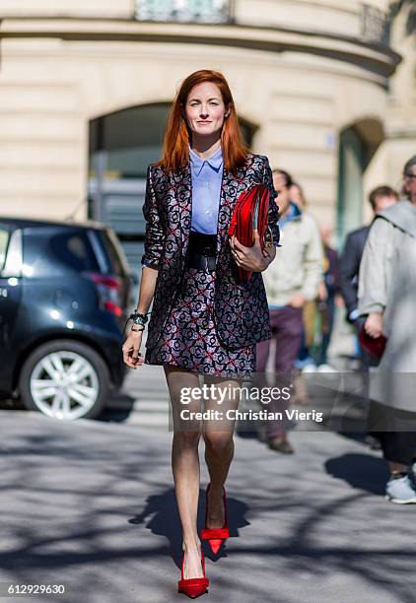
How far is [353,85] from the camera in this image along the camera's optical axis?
19953 millimetres

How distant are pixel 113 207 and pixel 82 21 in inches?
105

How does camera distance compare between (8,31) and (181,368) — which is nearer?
(181,368)

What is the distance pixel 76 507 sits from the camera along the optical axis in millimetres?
6578

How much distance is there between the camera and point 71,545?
18.6 feet

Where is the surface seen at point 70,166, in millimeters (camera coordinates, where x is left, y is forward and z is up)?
(1937, 18359, 1909)

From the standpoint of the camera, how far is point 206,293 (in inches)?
201

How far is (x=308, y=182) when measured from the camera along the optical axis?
19.3 m

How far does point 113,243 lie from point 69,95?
7629mm

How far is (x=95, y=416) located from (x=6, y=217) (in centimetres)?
176

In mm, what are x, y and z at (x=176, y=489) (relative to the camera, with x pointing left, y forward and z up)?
(121, 5062, -729)

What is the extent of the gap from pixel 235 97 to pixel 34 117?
2869 mm

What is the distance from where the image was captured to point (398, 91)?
95.5 feet

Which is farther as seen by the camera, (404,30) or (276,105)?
(404,30)

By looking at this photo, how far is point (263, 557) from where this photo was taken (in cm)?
561

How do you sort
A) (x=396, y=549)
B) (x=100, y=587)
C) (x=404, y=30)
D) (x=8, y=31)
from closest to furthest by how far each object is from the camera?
(x=100, y=587), (x=396, y=549), (x=8, y=31), (x=404, y=30)

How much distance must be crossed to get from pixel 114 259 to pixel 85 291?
63cm

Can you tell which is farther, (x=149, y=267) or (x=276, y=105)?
(x=276, y=105)

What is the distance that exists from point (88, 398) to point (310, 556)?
5.06m

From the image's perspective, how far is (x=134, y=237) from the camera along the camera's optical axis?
18.9m

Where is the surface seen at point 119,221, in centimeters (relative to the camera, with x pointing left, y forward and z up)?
(128, 1884, 116)

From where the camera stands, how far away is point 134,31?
18.1m

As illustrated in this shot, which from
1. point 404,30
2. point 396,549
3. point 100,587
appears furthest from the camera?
point 404,30
